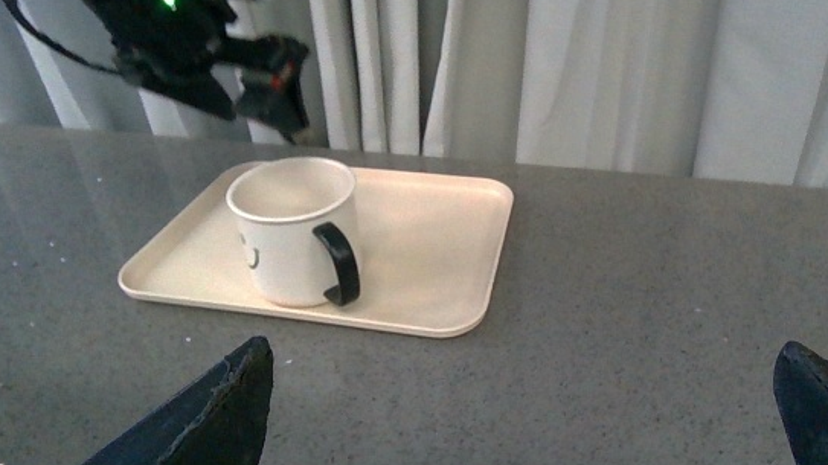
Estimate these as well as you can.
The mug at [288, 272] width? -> approximately 8.5cm
